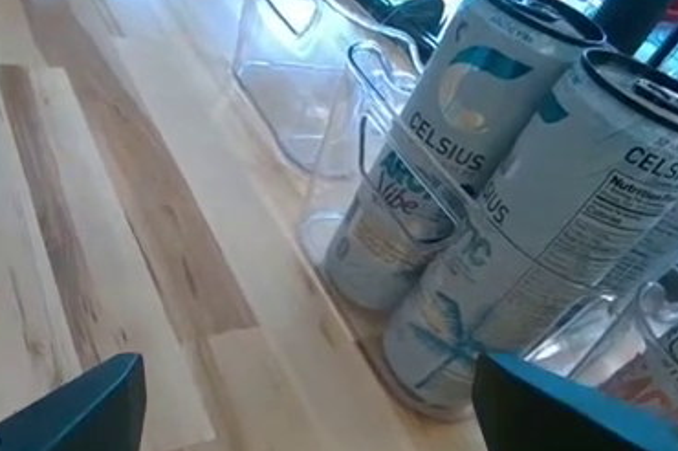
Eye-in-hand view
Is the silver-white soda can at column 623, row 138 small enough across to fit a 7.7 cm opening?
Yes

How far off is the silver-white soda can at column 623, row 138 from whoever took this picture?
7.3 in

